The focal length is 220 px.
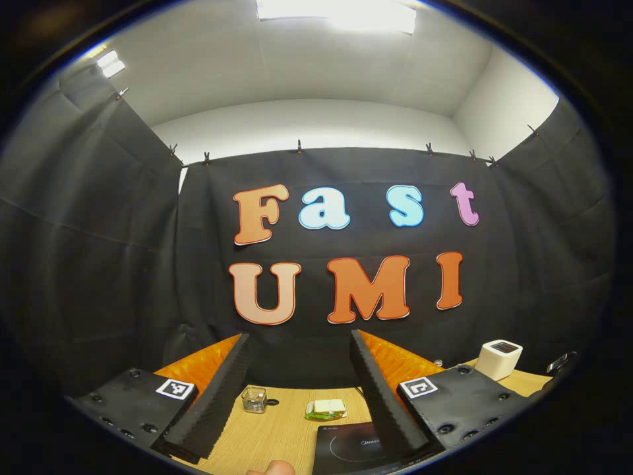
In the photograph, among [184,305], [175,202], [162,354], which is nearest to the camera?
[162,354]

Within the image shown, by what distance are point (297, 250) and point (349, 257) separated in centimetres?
23.8

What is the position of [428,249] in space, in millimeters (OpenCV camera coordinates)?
(550, 60, 924)

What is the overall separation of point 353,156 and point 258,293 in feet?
3.172

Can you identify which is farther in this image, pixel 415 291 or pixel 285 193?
pixel 285 193

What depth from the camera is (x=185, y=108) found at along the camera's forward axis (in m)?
1.927

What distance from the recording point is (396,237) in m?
0.948

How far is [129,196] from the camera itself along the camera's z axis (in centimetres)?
57.0

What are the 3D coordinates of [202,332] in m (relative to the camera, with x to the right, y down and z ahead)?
(-0.549, 0.534, 0.823)

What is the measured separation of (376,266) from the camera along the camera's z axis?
0.908 meters

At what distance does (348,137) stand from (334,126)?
0.746ft

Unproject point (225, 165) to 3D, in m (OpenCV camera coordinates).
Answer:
(-0.547, -0.503, 1.133)

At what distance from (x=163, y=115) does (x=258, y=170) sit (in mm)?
2489

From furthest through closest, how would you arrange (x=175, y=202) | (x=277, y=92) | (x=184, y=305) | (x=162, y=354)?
(x=277, y=92)
(x=175, y=202)
(x=184, y=305)
(x=162, y=354)

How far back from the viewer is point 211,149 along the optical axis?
1969 mm

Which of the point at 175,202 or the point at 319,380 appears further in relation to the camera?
the point at 175,202

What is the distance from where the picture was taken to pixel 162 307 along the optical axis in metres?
0.713

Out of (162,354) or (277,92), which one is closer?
(162,354)

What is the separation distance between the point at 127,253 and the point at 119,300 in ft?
0.691

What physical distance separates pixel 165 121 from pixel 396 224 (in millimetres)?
3340

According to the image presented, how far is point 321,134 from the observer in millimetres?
2061

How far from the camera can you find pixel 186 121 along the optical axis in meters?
2.020

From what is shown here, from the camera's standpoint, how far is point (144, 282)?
0.631 m
